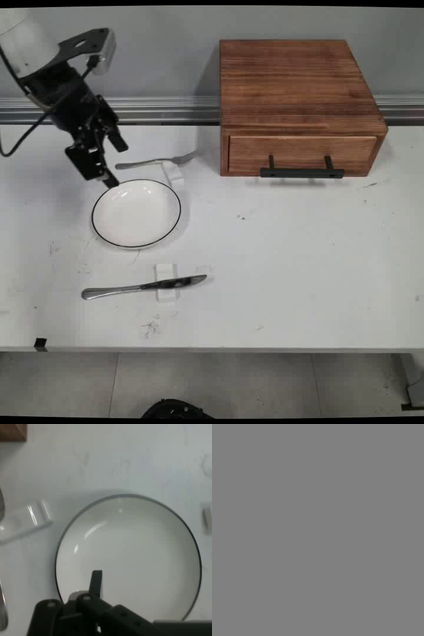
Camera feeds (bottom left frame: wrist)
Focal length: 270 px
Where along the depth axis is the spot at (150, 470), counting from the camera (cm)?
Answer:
Around 39.6 centimeters.
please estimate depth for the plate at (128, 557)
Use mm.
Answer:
Around 384 millimeters.
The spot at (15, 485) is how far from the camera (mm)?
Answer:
Around 390 millimeters.
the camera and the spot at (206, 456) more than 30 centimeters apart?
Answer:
Yes.
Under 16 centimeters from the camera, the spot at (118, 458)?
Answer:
No.
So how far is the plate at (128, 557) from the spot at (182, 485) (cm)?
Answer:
Around 13.4 centimeters.
